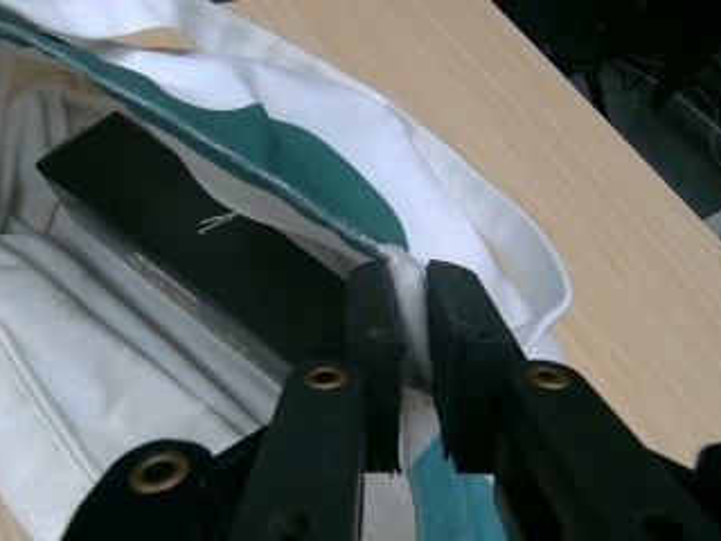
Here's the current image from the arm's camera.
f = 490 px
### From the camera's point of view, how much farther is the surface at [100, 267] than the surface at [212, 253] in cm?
4 cm

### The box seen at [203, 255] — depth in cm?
22 cm

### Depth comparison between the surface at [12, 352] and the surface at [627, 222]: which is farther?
the surface at [627, 222]

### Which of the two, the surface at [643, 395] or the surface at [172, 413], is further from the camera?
the surface at [643, 395]

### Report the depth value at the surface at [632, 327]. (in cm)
33 cm

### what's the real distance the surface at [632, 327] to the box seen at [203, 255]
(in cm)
28 cm

